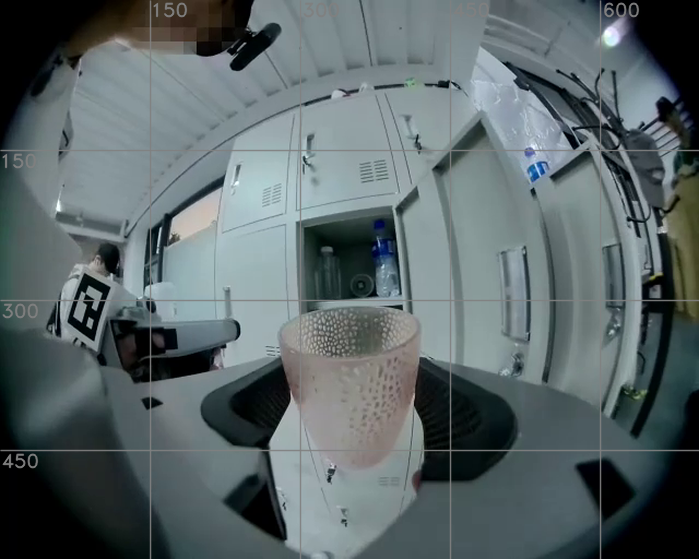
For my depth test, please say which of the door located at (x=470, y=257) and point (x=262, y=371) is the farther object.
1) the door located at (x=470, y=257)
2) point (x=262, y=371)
1
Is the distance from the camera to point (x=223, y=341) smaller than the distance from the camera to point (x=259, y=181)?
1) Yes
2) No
1
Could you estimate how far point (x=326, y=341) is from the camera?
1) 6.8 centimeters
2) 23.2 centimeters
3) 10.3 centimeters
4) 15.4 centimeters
3
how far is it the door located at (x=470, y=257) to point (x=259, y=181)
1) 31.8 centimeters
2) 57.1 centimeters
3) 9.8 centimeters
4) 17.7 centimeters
2
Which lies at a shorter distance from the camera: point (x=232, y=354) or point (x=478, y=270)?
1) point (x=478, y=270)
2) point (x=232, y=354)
1
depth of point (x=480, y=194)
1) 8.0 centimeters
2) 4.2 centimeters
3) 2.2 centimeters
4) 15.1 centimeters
4
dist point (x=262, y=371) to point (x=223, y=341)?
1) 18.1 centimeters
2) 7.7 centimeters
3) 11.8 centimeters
3
